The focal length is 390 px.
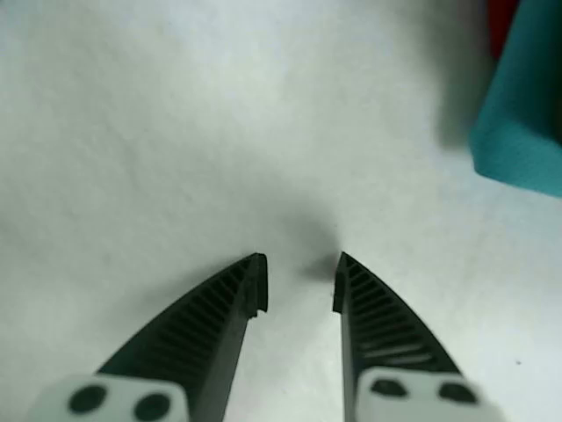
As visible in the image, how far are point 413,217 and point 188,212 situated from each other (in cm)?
7.0

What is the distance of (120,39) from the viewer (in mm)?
109

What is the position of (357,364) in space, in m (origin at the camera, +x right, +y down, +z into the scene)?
(0.014, 0.032, 0.083)

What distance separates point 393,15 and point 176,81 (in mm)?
64

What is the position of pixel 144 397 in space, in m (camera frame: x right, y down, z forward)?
(-0.026, 0.033, 0.071)

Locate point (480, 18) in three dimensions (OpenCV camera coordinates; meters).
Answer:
(0.056, -0.057, 0.117)

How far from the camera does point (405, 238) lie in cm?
12.6

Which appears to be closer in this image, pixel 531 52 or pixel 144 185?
pixel 531 52

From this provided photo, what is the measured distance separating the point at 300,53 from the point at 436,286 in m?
0.084

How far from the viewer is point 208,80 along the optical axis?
0.113 meters

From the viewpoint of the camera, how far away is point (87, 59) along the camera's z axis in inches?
4.30

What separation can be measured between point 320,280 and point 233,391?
45mm

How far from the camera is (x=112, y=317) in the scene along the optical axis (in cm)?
12.1

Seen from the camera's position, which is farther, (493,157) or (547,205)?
(547,205)

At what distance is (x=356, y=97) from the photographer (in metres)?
0.118

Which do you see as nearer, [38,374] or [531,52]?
[531,52]

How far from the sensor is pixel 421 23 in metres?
0.115

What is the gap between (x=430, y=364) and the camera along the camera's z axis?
0.273 ft

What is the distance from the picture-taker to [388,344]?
3.50 inches

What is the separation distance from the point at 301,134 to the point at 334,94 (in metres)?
0.015

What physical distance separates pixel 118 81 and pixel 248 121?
1.46 inches
